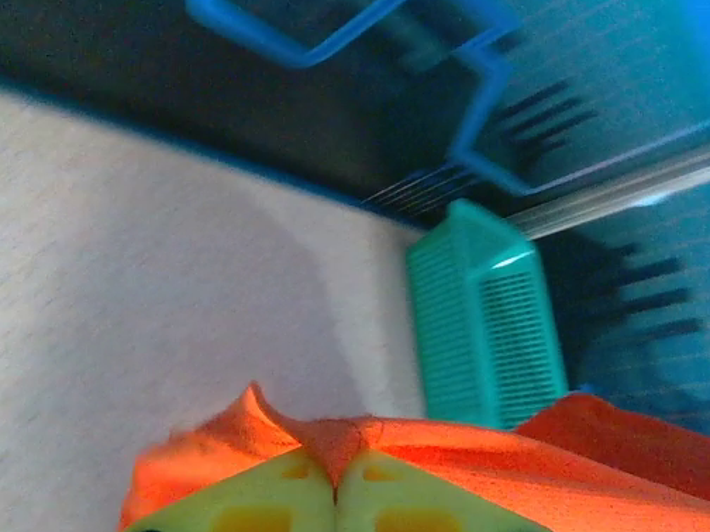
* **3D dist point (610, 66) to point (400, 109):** 20.9 centimeters
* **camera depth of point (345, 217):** 71.1 centimeters
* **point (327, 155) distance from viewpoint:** 62.8 centimeters
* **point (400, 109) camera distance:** 56.5 centimeters
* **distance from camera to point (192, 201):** 52.3 centimeters
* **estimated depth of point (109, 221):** 44.7 centimeters
